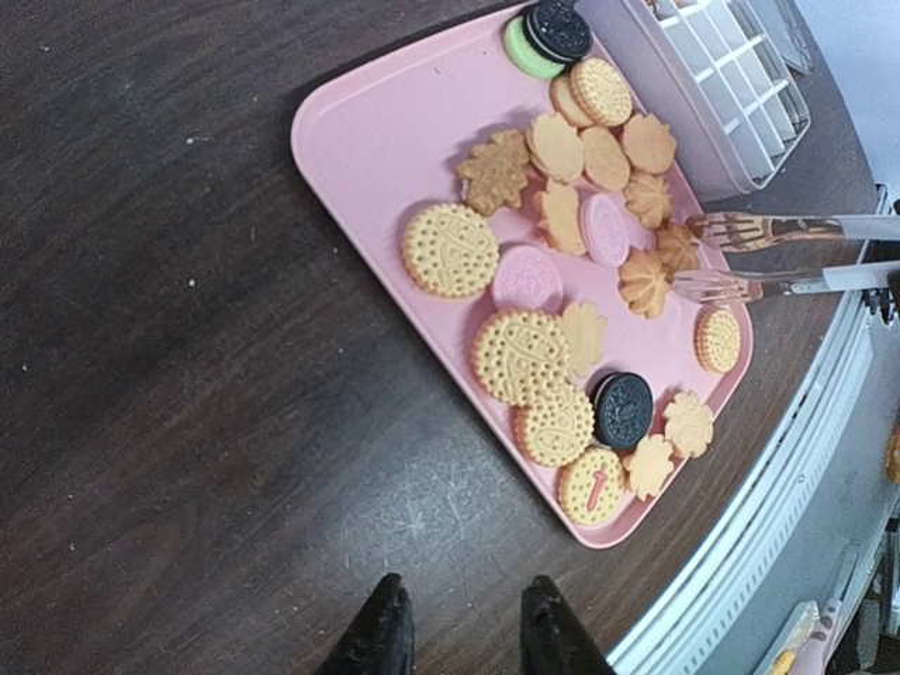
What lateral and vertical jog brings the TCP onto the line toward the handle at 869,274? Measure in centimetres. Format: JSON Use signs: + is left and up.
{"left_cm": -20.2, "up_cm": 5.0}
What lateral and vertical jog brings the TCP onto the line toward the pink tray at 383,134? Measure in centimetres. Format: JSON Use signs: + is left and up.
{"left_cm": 4.2, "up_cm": 9.6}
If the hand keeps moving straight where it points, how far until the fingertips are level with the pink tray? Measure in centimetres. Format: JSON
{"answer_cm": 17.9}
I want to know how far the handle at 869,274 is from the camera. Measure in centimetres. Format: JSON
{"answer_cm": 17.5}
